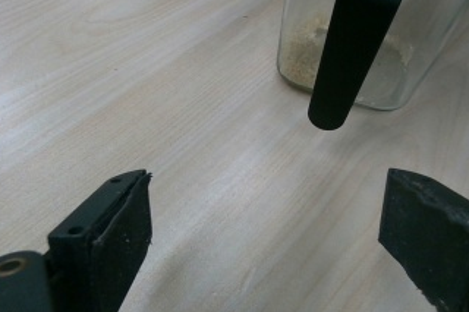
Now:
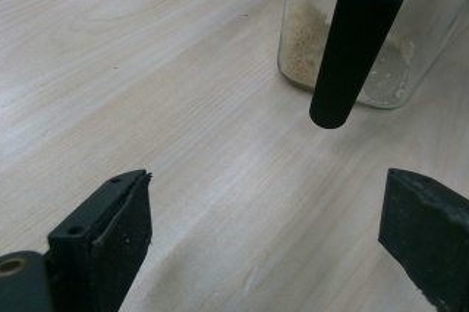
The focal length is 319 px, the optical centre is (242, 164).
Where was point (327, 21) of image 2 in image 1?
[326, 22]
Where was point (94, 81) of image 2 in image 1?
[94, 82]
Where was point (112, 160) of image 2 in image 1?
[111, 160]
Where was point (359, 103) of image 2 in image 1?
[358, 104]
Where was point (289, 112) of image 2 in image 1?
[288, 113]
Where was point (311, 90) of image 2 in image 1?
[310, 91]
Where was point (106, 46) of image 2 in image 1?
[106, 47]
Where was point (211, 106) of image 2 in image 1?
[211, 107]
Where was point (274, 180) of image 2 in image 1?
[273, 181]
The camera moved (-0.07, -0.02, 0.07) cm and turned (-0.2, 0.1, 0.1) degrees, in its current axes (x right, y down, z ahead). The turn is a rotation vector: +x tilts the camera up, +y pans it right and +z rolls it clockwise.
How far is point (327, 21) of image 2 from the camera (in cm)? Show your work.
Match in image 1: (326, 22)
Lens distortion: small
With the camera's turn undone = (326, 22) rotated by (0.2, -0.1, -0.1) degrees = (325, 21)
Shift in x = 325 - 327 = -2 px, too small to triangulate
Depth by eye: about 13.5 cm
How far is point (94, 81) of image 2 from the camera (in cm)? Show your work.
Match in image 1: (94, 82)
Lens distortion: small
With the camera's turn undone = (94, 82) rotated by (0.2, -0.1, -0.1) degrees = (93, 81)
Shift in x = 93 - 94 = -1 px, too small to triangulate
Depth by eye: about 17.0 cm
